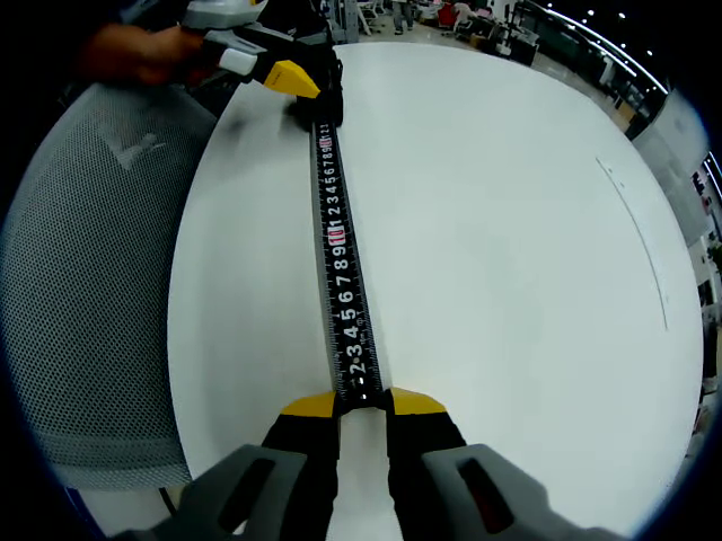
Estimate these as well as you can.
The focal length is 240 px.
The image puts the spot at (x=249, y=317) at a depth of 15 cm.
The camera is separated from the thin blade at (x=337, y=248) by 14 cm.
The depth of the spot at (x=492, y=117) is 22 cm.
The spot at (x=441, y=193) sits 17 cm from the camera.
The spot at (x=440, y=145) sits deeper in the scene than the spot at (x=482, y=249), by 4 cm.
